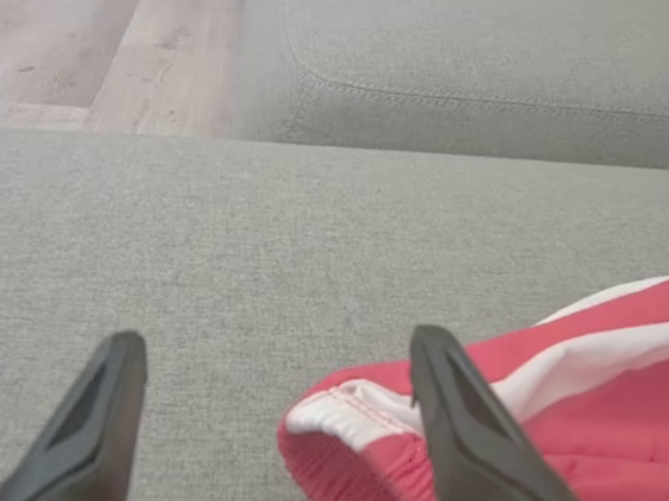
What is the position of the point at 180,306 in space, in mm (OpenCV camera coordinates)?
(-57, 20, 246)

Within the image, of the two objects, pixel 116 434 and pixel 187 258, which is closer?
pixel 116 434

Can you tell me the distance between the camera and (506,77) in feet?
1.953

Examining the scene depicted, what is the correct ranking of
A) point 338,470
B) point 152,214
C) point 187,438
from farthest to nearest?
point 152,214 → point 187,438 → point 338,470

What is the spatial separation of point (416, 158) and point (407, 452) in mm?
265

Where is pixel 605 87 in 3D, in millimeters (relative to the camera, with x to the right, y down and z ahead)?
(228, -138, 607)

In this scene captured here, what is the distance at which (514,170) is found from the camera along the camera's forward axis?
38.7 cm

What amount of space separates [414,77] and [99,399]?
53.1 cm

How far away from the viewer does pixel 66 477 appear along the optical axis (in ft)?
0.238

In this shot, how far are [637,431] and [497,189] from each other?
19.3 cm

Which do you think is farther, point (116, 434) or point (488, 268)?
point (488, 268)

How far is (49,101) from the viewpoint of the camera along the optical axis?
1.205 m

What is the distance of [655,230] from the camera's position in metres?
0.338

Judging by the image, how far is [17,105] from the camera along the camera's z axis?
1.180 m

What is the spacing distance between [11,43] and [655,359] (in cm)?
147.9

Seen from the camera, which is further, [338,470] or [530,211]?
[530,211]

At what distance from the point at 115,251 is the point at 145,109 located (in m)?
1.026

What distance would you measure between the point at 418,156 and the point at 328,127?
19.7 centimetres

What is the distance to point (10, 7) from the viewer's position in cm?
155.0

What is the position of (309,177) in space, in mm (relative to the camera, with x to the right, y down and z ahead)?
(-13, -36, 346)

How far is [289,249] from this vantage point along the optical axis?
286 mm

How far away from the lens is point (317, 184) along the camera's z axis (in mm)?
341

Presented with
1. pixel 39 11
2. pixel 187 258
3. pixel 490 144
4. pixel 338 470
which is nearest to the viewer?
pixel 338 470
